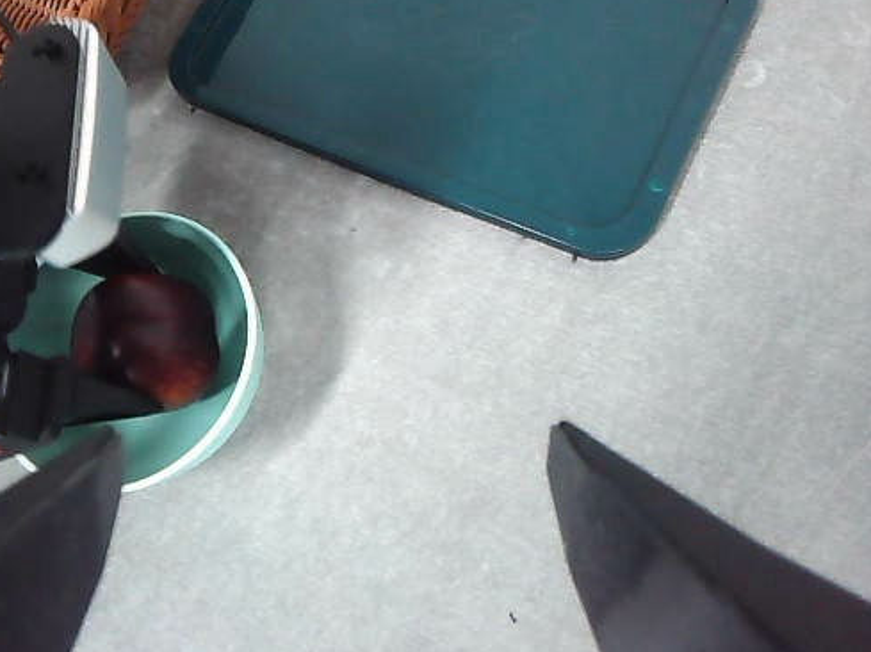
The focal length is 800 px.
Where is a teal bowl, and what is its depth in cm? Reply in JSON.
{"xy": [168, 442], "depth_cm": 35.0}
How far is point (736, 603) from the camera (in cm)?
7.5
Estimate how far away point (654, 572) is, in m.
0.089
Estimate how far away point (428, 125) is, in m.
0.393
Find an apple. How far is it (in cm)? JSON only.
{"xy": [145, 335], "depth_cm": 32.3}
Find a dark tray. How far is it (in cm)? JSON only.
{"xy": [517, 65], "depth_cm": 39.3}
